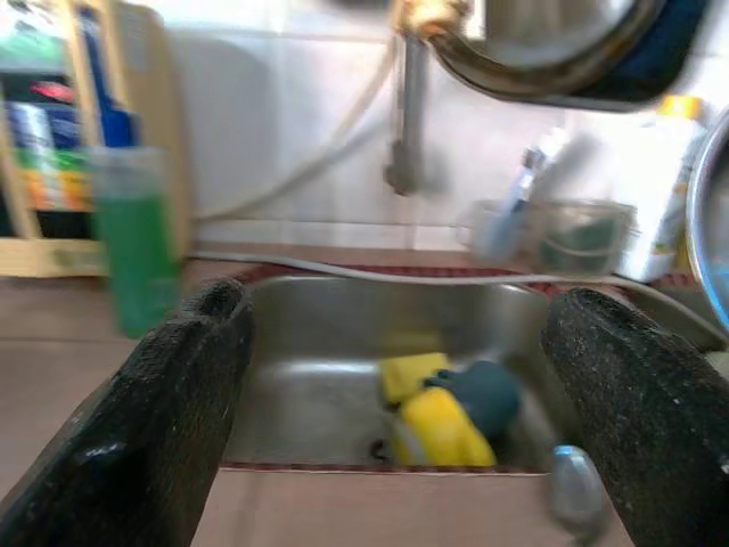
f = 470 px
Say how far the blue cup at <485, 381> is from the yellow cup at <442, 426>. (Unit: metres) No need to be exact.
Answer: 0.11
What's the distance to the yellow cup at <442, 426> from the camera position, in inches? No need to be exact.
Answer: 17
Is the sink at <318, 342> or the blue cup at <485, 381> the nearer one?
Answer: blue cup
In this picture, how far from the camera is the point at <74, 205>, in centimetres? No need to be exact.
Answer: 45
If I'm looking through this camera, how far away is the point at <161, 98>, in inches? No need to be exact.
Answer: 19
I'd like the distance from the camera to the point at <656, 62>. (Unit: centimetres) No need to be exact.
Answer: 54
